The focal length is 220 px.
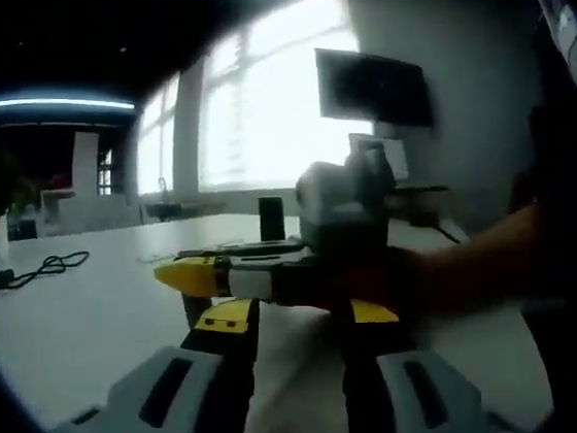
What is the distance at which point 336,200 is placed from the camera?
0.493 feet

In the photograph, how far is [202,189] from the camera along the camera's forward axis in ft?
7.32

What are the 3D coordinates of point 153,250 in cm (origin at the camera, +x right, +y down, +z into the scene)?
(-37.8, 9.7, 52.2)

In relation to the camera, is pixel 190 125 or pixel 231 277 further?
pixel 190 125

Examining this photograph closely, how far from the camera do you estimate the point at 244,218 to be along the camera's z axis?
108.4cm

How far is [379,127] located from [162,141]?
292.3 cm

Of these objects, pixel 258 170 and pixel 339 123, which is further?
pixel 258 170

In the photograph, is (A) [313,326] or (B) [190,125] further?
(B) [190,125]

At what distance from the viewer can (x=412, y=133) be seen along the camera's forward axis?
1008mm

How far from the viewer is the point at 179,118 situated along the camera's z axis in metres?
2.37

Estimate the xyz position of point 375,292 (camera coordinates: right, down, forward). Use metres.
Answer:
(0.071, 0.062, 0.161)

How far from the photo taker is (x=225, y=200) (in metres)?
2.03

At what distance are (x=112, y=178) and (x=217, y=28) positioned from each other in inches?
168.93

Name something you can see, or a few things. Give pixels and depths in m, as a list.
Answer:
- dark monitor [371,87]: 0.844 m

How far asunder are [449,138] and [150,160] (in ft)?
12.45

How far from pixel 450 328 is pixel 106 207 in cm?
148.9

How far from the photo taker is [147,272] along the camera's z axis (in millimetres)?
360

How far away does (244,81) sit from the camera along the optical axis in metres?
1.71
